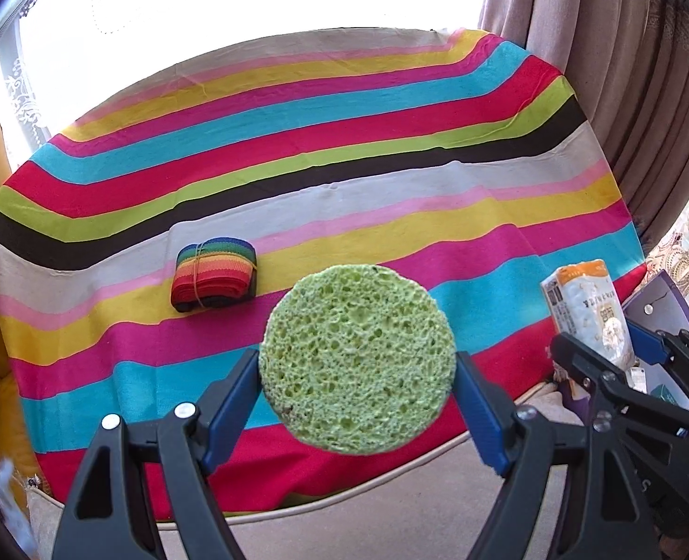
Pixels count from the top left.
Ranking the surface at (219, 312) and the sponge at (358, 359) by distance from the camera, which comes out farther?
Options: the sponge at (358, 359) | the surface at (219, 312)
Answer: the surface at (219, 312)
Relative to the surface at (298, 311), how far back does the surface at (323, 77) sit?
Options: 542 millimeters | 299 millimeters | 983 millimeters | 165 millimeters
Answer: 299 millimeters
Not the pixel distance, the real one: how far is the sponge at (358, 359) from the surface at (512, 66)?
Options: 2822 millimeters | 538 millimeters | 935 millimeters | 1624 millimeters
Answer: 538 millimeters
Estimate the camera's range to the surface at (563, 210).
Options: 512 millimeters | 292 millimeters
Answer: 292 millimeters
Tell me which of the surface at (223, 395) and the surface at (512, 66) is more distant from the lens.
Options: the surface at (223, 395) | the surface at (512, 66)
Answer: the surface at (512, 66)
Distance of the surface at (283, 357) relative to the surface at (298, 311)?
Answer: 19 millimeters.
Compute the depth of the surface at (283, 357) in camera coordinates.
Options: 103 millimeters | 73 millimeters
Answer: 103 millimeters
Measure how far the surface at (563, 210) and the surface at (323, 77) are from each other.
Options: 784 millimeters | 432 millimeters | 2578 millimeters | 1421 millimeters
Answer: 432 millimeters
